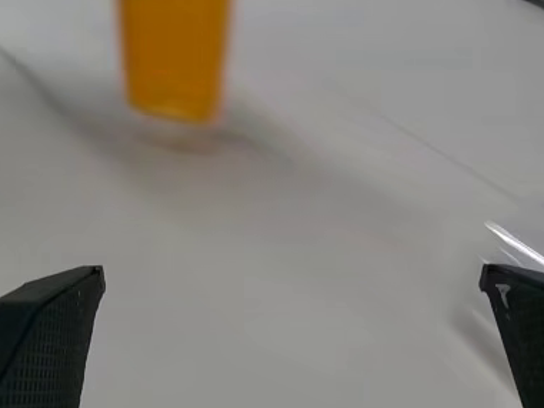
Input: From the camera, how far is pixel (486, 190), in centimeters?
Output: 34.4 cm
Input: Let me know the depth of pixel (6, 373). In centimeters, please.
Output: 6.2 cm
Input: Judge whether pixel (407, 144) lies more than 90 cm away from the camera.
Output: no
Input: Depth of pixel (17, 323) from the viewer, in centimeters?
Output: 7.0 cm
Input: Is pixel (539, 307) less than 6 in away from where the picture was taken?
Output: yes
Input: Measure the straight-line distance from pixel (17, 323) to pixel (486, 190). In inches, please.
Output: 12.5 in
